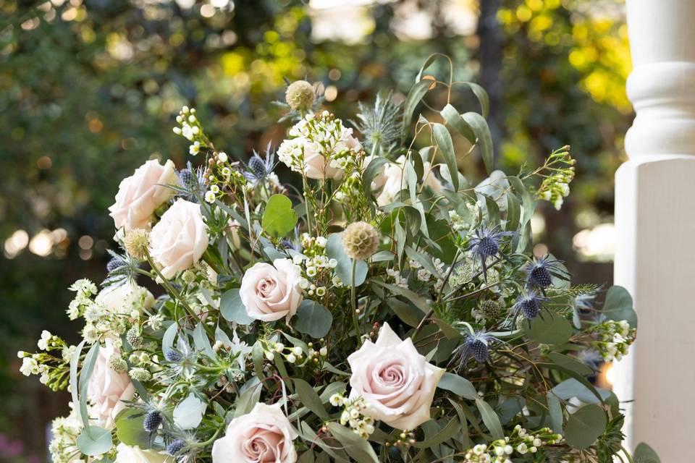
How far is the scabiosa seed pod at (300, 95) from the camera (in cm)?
129.6
